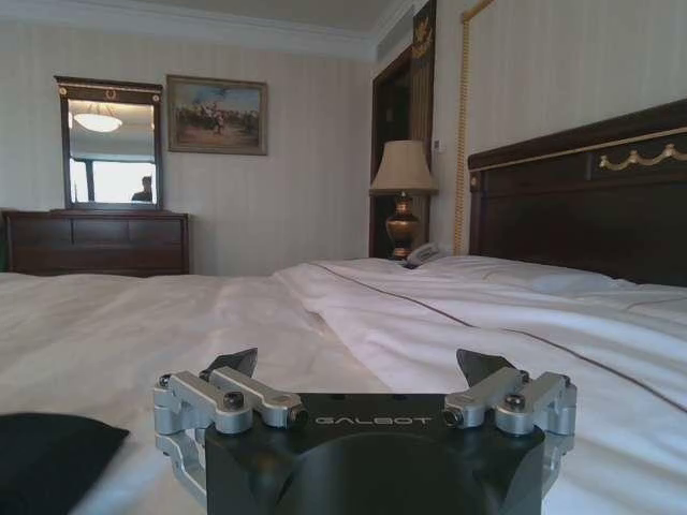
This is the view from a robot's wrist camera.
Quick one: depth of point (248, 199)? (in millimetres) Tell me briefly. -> The distance from the camera to point (248, 199) is 3615 mm.
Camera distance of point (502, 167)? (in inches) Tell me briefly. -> Point (502, 167) appears at a camera distance of 77.0 in.
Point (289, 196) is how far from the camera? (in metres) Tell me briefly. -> Point (289, 196) lies at roughly 3.706 m from the camera.
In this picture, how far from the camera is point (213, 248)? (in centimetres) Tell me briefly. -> The z-distance from the camera to point (213, 248) is 357.5 cm.
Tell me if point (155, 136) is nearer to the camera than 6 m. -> Yes.
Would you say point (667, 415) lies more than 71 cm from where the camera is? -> No.
